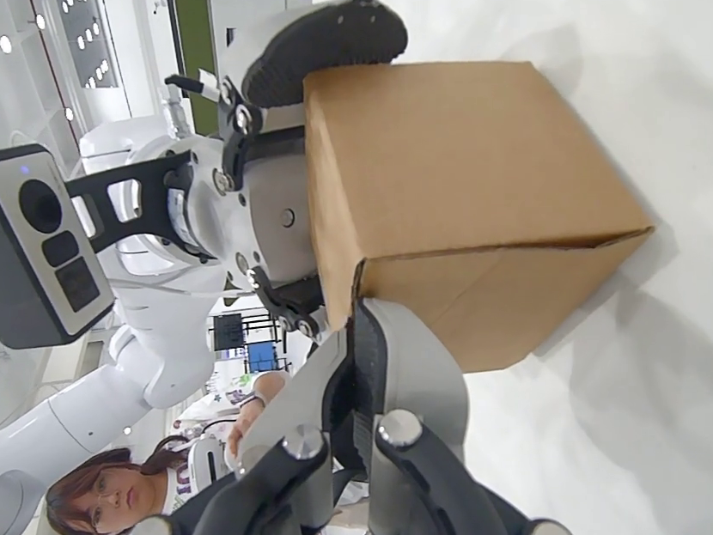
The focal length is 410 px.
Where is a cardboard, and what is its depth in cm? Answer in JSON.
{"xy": [462, 197], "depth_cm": 10.8}
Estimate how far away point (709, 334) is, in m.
0.101
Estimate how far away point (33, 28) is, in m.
5.382
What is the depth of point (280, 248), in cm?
18.3
